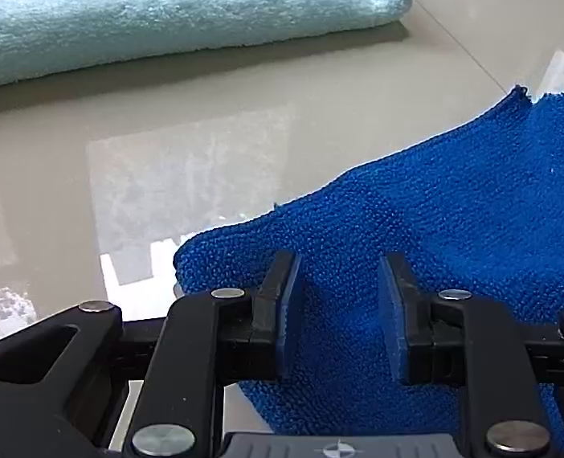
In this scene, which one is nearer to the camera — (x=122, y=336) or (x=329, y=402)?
(x=122, y=336)

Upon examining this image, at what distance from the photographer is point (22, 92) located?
0.702 feet

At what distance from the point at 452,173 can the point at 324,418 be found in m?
0.096

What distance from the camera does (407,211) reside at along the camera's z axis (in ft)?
0.600

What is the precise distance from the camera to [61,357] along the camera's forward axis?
0.084 meters

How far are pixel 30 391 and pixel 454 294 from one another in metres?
0.075

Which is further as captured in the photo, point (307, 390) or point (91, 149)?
point (91, 149)

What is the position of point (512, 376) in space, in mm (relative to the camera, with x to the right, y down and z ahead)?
(31, 21, 78)

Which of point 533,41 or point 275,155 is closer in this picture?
point 275,155

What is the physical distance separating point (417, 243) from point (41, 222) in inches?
4.61

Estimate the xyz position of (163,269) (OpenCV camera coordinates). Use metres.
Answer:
(-0.036, 0.013, 0.181)

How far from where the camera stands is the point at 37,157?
19.7cm

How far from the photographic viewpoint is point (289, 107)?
0.762ft

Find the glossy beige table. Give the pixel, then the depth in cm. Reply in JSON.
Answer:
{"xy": [87, 189], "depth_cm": 19.3}

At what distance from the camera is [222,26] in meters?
0.234

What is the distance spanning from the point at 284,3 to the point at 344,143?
69 mm

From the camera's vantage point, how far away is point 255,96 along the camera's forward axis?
23.4cm

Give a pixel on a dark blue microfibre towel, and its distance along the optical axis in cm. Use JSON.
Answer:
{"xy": [496, 221], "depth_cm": 18.4}

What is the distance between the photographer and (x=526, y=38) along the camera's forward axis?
0.969ft
